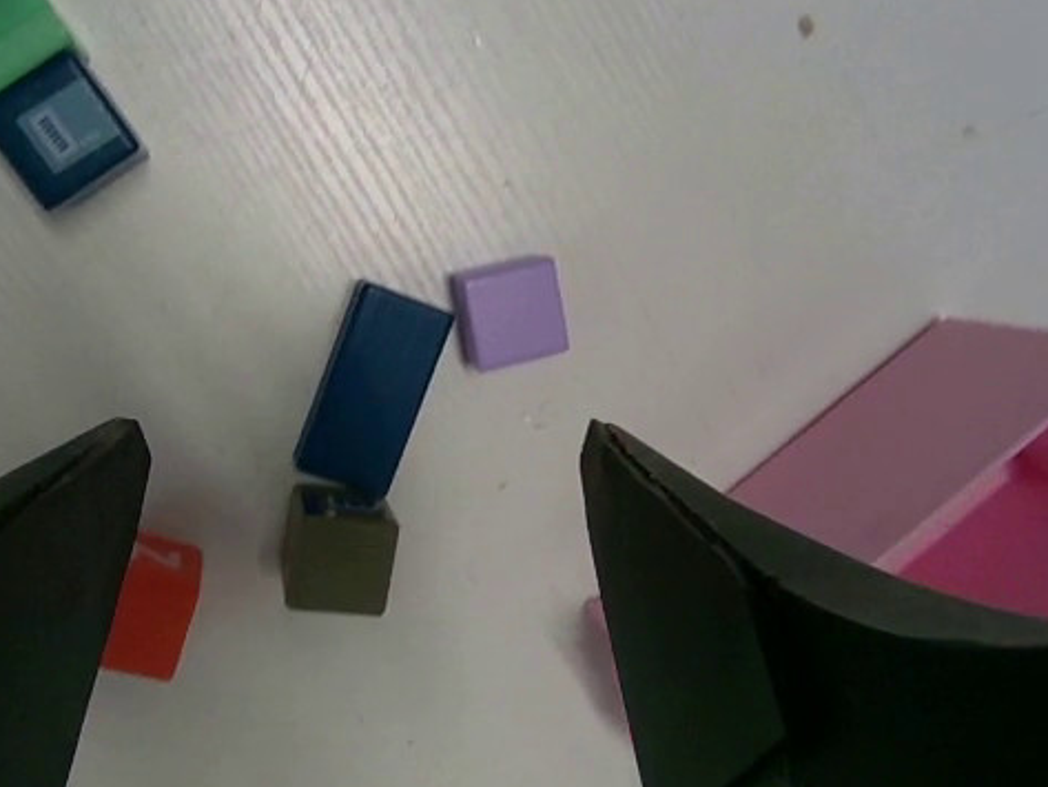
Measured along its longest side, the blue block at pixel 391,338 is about six centimetres.
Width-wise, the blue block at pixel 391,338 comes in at three centimetres.
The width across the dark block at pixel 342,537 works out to three centimetres.
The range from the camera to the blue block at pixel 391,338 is twenty-six centimetres.
